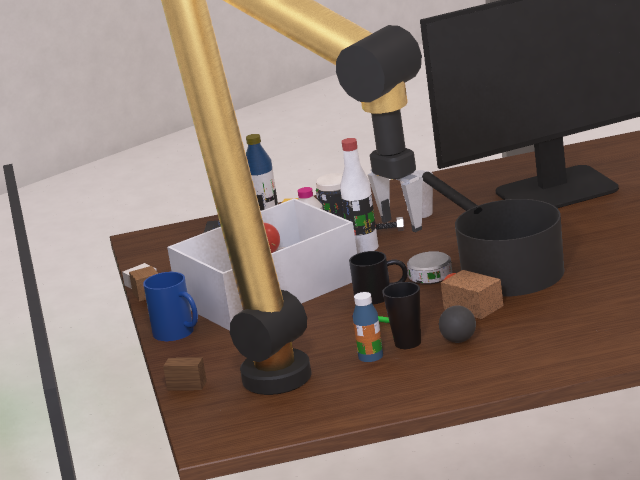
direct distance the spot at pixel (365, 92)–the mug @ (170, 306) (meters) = 0.8
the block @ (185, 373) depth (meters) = 3.7
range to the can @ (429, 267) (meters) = 4.0
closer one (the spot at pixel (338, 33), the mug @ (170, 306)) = spot at pixel (338, 33)
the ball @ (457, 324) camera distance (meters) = 3.7
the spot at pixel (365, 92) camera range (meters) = 3.3
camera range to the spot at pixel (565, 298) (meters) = 3.9
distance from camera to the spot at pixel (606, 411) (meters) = 5.3
